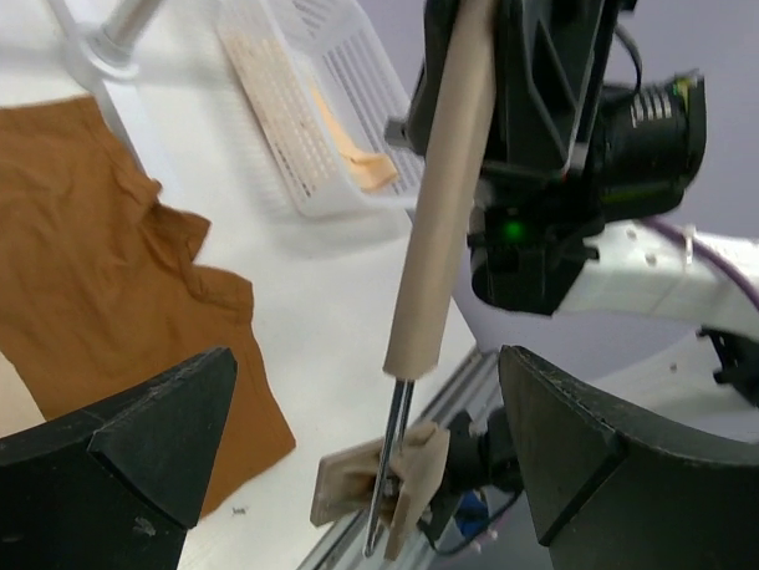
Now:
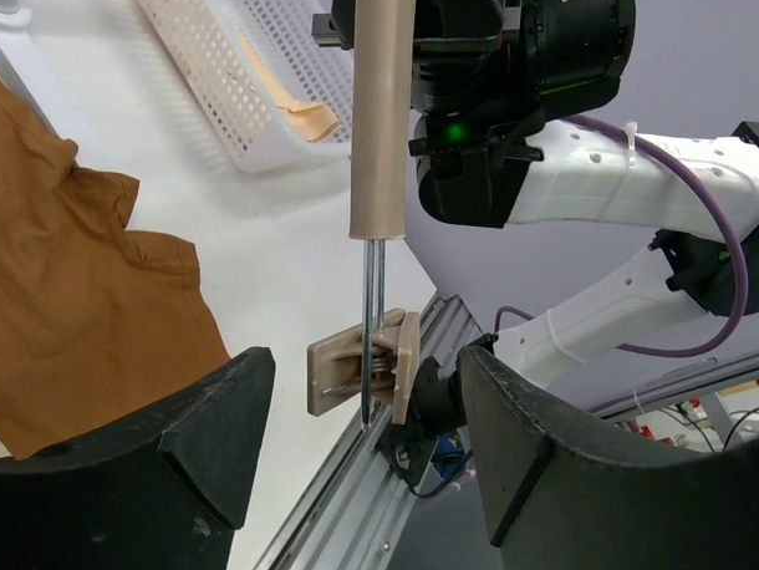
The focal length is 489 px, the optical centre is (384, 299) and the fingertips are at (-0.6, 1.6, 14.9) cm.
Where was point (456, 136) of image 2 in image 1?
[514, 234]
